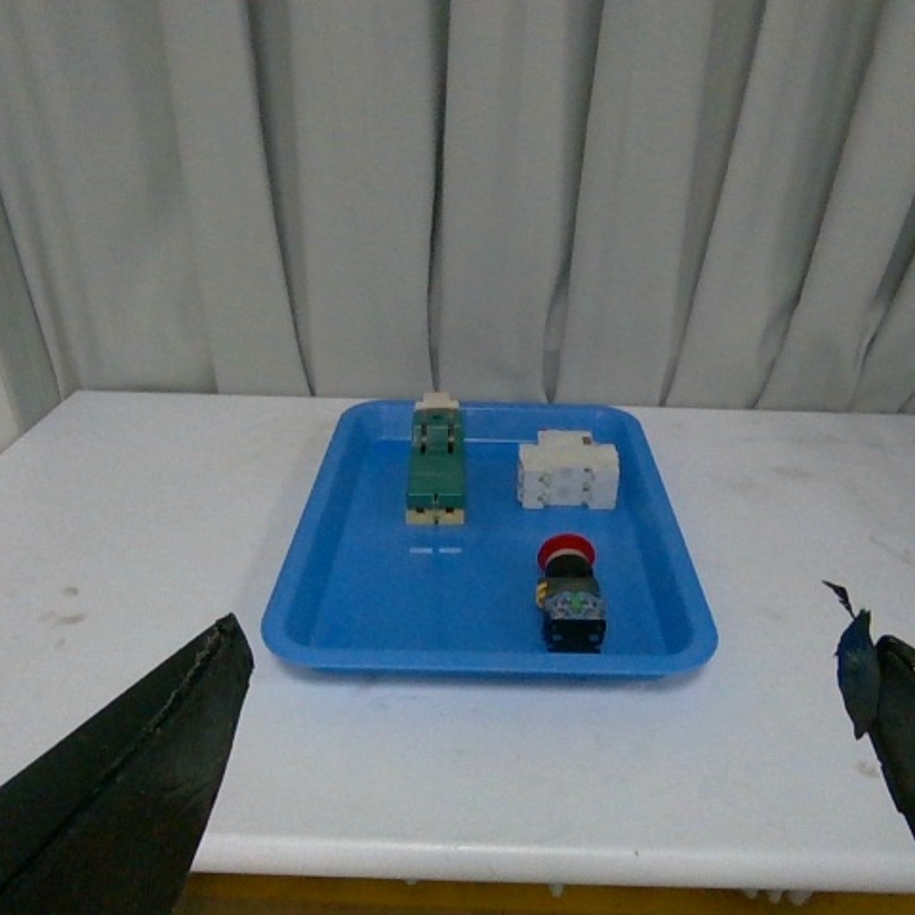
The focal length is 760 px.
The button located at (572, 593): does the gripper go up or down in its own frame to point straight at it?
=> You'd move down.
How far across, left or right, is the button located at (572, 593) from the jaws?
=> Maybe 5.0 centimetres to the right.
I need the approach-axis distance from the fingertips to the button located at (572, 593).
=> 28.1 centimetres or so.
